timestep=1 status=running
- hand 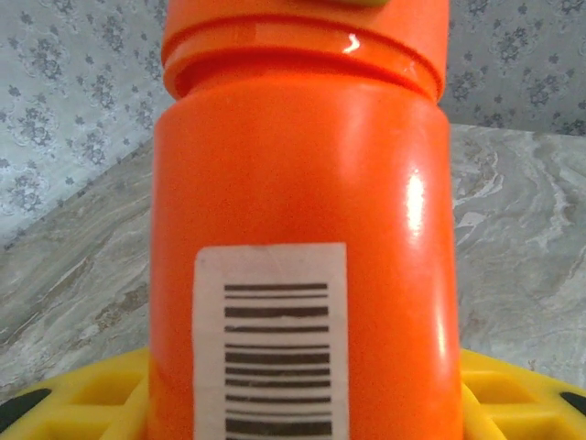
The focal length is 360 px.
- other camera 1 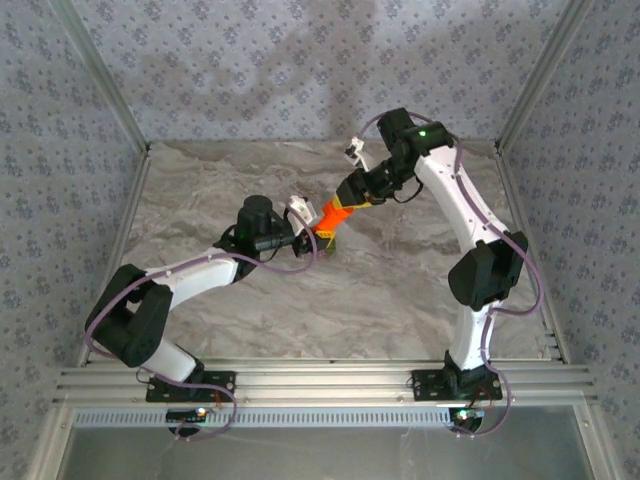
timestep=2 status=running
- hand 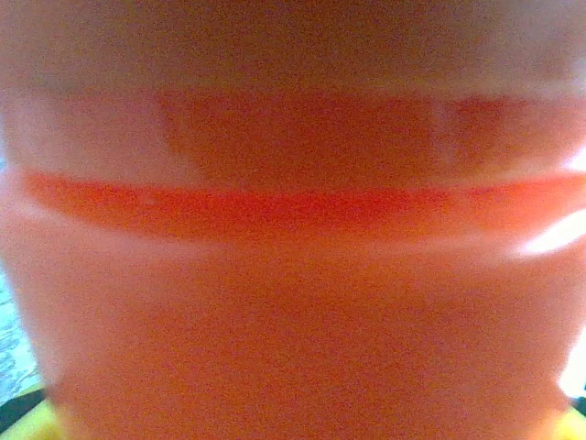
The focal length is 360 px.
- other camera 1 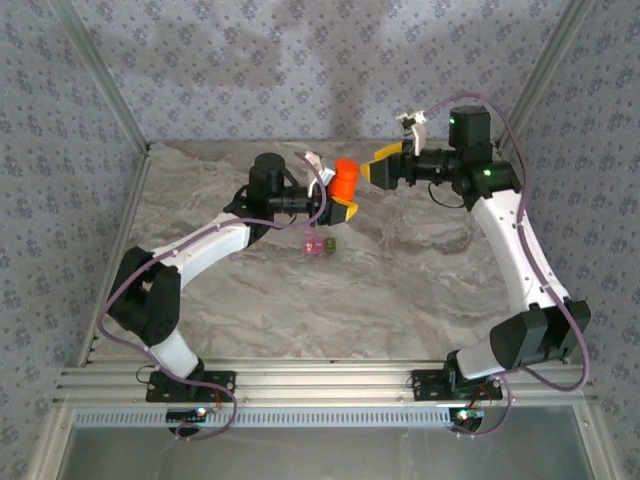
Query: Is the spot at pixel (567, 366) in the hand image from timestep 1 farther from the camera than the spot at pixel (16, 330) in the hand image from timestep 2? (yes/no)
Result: no
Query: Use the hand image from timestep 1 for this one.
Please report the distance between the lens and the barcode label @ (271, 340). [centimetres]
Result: approximately 4.4 cm
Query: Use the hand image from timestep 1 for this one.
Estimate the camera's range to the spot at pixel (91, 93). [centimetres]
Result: approximately 51.8 cm
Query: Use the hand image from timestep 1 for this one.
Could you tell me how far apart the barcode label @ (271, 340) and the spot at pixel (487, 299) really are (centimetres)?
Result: approximately 32.7 cm
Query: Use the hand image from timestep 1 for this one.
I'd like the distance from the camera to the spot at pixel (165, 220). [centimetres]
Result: approximately 5.1 cm
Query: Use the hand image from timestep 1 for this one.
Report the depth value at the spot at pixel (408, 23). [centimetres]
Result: approximately 4.9 cm
